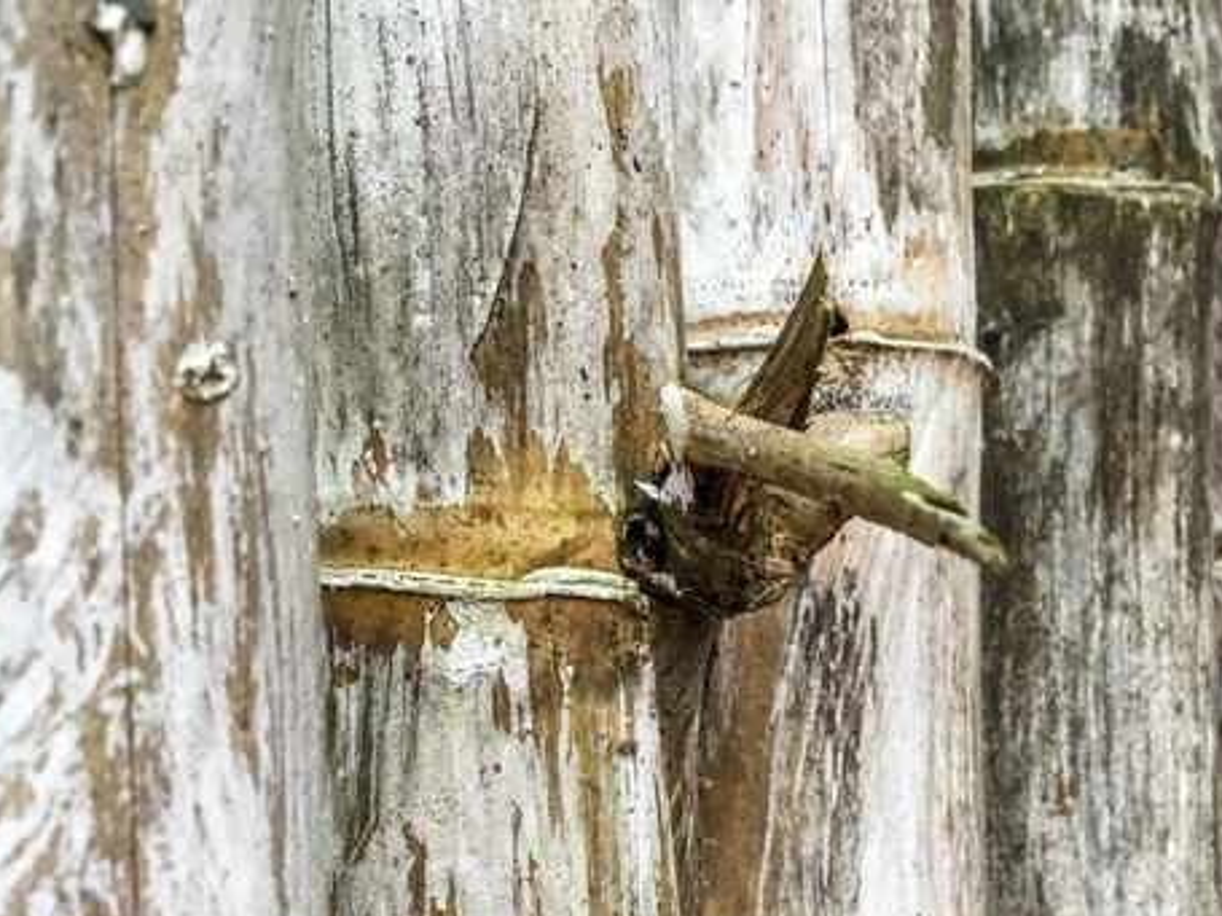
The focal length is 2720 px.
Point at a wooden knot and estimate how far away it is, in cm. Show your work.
Pixel: (780, 482)
Edge pixels: (621, 533), (909, 439)
Size in the image = √((909 − 621)² + (533 − 439)²) = 303 px
Physical size ≈ 6.9 cm
Depth = focal length × physical size ÷ size in the image = 2720 × 6.9 ÷ 303 = 61.9 cm
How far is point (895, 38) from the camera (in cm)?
69.2
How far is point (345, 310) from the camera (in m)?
0.617
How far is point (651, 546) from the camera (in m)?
0.627
